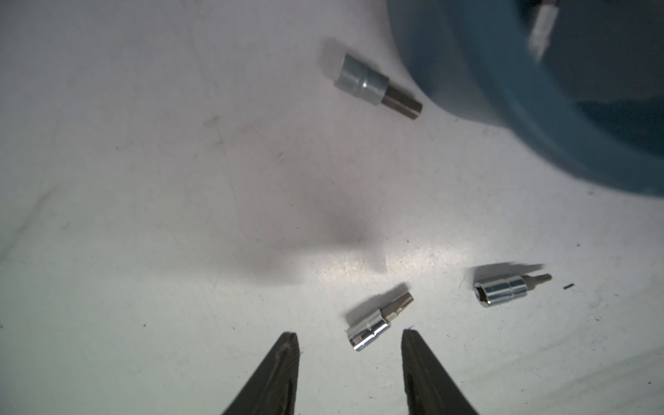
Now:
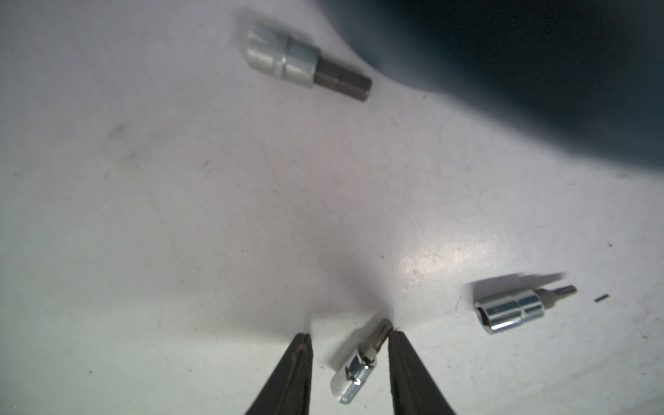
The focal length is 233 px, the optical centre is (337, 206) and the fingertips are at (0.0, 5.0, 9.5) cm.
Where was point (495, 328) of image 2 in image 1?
[490, 303]
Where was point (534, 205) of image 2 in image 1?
[526, 210]
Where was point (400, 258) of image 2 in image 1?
[422, 243]
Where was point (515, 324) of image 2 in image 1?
[506, 301]
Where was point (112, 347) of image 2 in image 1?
[169, 304]
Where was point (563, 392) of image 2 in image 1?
[533, 362]
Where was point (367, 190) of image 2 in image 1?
[404, 187]
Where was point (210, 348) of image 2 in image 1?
[255, 309]
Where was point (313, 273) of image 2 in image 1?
[351, 250]
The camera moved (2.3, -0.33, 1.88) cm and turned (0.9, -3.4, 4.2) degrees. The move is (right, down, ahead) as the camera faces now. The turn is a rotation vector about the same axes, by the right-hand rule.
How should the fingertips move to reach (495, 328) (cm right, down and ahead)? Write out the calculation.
Same point in image 1: (490, 303)
Lens distortion: small
With the camera's turn undone = (490, 303) rotated by (-0.9, 3.4, -4.2) degrees = (519, 299)
Shift in y = 299 - 328 = -29 px
Pixels from centre = 299 - 206 = 93 px
Depth = (focal length * move down - pixels from centre * move ahead) / shift = (233 * (-0.33) - 93 * 1.88) / (-29) = (-76.89 - 174.84) / (-29) = -251.73 / (-29) = 8.7 cm
Right of the camera ≈ 5.9 cm
Down from the camera ≈ 4.3 cm
Offset = (right, down, depth) - fingertips = (5.9, 4.3, 8.7) - (0.0, 5.0, 9.5) = (5.9, -0.7, -0.8) cm
If I closed now, would that point be between the fingertips? no
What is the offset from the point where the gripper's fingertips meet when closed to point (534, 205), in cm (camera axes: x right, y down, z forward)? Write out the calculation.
Same point in image 1: (526, 210)
Lens distortion: small
With the camera's turn undone = (526, 210) rotated by (-0.9, 3.4, -4.2) degrees = (550, 199)
Shift in x = 550 - 534 = 16 px
Pixels from centre = 550 - 337 = 213 px
Depth = (focal length * move right - pixels from centre * move ahead) / shift = (233 * 2.3 - 213 * 1.88) / 16 = (535.9 - 400.44) / 16 = 135.46 / 16 = 8.5 cm
Right of the camera = (x - centre x) * depth / focal length = (534 - 337) * 8.5 / 233 = 7.2 cm
Down from the camera = (y - centre y) * depth / focal length = (205 - 206) * 8.5 / 233 = 0.0 cm
Offset = (right, down, depth) - fingertips = (7.2, 0.0, 8.5) - (0.0, 5.0, 9.5) = (7.2, -5.0, -1.0) cm
If I closed now, would that point be between the fingertips? no
